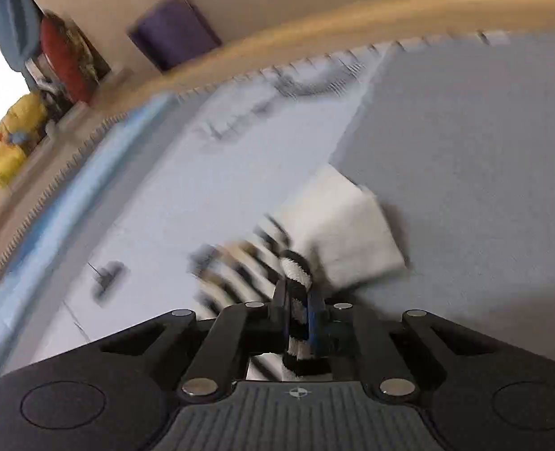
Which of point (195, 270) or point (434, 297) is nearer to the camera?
point (434, 297)

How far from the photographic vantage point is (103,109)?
3.676 ft

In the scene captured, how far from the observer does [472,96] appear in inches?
8.13

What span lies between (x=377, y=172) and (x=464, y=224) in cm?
7.3

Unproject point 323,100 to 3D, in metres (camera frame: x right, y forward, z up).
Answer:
(0.043, 0.302, 0.119)

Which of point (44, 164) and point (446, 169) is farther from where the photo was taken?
point (44, 164)

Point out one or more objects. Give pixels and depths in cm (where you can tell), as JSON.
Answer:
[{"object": "bed", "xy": [505, 162], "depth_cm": 16.3}, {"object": "striped garment", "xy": [296, 283]}]

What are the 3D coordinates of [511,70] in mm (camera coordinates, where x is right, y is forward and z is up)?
(188, 200, 124)

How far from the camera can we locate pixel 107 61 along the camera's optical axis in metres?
1.147

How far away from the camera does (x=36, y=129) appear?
3.438 ft

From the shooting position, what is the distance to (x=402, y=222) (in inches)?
7.09

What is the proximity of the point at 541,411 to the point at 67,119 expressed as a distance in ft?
4.683

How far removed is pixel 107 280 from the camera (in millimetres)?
320

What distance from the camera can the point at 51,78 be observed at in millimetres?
1062

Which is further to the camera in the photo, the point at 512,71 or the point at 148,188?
the point at 148,188

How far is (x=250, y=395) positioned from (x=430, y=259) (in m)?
0.131

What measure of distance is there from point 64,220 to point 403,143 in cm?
59.8

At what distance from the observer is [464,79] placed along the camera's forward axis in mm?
221
